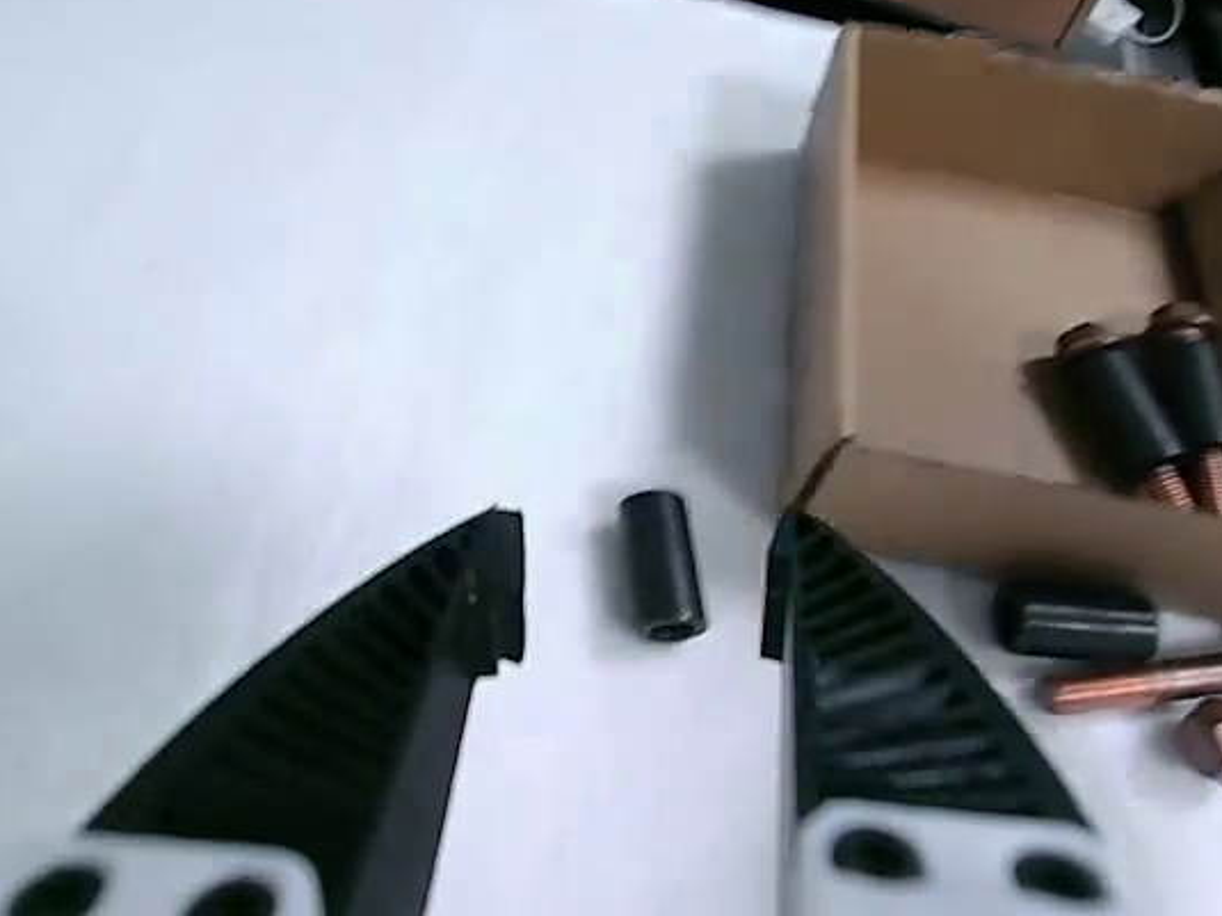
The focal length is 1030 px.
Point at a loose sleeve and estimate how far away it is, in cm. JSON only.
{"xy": [658, 565], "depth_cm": 24.9}
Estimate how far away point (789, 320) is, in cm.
31.9
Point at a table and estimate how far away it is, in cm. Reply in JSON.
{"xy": [193, 163], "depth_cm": 33.3}
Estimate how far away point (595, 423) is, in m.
0.290
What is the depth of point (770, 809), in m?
0.235
